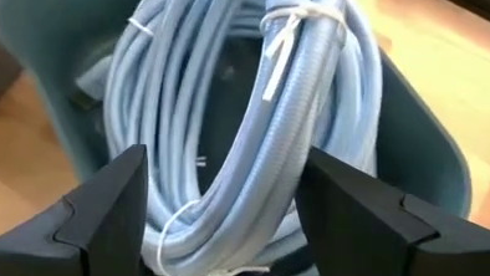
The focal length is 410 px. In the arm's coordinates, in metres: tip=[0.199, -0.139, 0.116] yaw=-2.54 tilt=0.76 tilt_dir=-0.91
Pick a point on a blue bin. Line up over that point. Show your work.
Blue bin: pixel (417, 156)
Where the gripper would land: (230, 166)
Gap right in the image ≈ 0.091 m
Gap up in the image ≈ 0.023 m
Image right, in the arm's axes = (cos(yaw), sin(yaw)) = (cos(-2.54), sin(-2.54)) = (-0.824, -0.566)
Image up, in the arm's axes = (-sin(yaw), cos(yaw)) = (0.566, -0.824)
Move = gap right * image right + gap up * image up = 0.091 * (-0.824, -0.566) + 0.023 * (0.566, -0.824) = (-0.062, -0.070) m
Target = tip + move = (0.199, -0.139) + (-0.062, -0.070) = (0.137, -0.209) m
Length of the move = sqrt((-0.062)^2 + (-0.070)^2) = 0.094 m
Already lined up (within 0.02 m)? 0.094 >= 0.02, so no
